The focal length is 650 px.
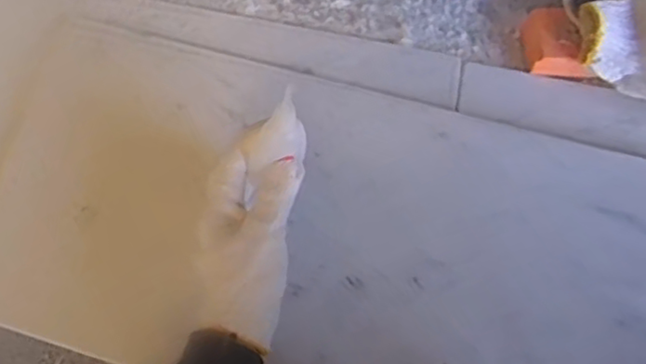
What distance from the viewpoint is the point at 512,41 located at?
0.699m

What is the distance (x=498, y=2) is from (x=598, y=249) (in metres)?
0.267

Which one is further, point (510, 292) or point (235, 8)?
point (235, 8)

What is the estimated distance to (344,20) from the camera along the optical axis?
2.228 ft

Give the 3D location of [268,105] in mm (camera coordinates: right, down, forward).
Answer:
(-53, -70, 600)

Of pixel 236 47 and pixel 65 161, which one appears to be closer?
pixel 65 161

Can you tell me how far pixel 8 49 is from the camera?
24.40 inches

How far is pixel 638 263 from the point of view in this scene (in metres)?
0.611

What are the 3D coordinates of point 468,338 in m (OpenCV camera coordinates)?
(0.111, 0.127, 0.569)

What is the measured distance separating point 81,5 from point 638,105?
20.90 inches

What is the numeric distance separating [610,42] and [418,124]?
18.3cm

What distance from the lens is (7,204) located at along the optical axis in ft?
1.765

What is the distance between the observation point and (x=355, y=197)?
23.11 inches

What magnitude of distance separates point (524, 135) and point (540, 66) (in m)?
0.082

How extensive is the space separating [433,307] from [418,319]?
0.64 inches

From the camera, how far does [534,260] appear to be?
599 millimetres

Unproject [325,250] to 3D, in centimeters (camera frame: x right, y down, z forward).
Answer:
(-0.2, 5.9, 56.9)

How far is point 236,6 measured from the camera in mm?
659

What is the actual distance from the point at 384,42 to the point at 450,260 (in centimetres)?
22.2

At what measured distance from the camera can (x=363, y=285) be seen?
567 mm
